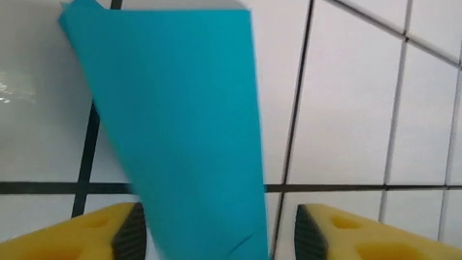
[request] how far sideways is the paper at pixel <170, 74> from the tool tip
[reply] Left: 0.7in.
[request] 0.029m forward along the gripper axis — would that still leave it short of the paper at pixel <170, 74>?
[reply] Yes.
